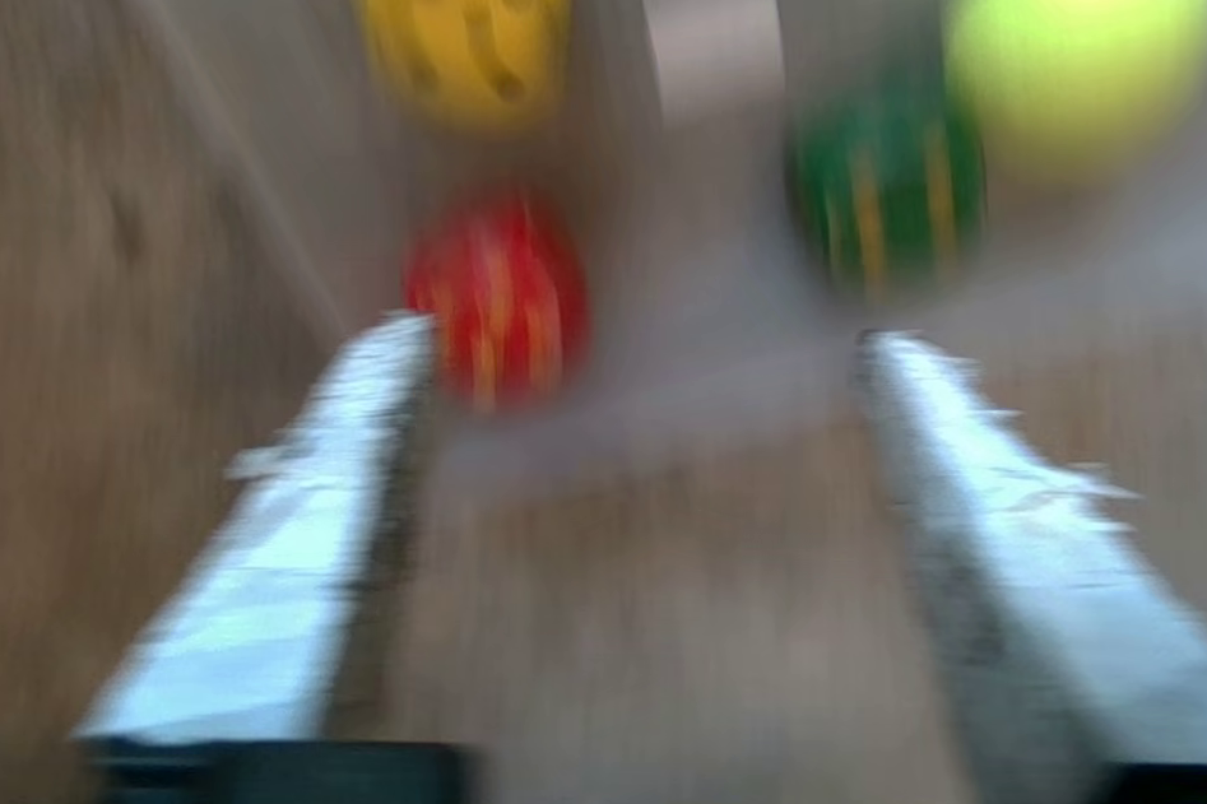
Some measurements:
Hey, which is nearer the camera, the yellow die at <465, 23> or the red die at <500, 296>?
That's the yellow die.
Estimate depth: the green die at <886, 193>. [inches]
I'd say 9.4 inches.
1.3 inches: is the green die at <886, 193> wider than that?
Yes.
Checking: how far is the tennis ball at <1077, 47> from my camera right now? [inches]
The tennis ball at <1077, 47> sits about 8.3 inches away.
